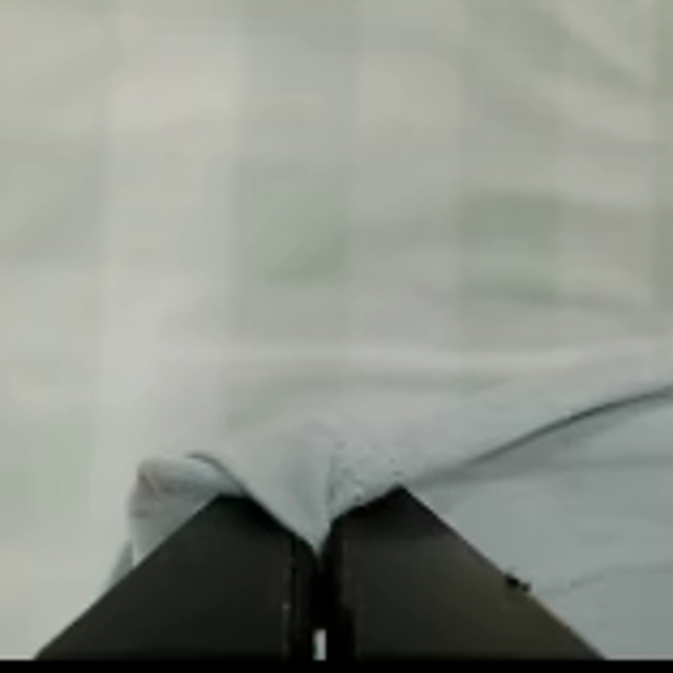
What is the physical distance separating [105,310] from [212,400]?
42 mm

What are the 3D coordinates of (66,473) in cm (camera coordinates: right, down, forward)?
(-7.7, 3.9, 29.6)

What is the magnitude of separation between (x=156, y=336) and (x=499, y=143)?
5.25 inches

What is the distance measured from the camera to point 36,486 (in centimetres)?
29.3

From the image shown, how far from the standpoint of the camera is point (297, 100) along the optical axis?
0.325 metres

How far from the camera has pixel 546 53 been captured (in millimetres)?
355

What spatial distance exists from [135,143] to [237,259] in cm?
4.6

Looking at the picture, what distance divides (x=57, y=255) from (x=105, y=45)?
0.065 m

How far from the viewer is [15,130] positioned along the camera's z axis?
29.5cm

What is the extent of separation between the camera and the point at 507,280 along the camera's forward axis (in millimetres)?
346

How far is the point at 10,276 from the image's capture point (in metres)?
0.293

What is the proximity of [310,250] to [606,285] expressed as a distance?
0.108 metres

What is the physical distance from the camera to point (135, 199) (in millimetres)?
307

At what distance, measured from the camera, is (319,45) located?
328mm

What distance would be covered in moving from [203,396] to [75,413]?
38mm

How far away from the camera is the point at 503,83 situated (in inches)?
13.76

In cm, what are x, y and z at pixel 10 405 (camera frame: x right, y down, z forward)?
(-9.2, 1.9, 29.2)

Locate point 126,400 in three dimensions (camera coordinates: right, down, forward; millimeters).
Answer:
(-62, 19, 303)
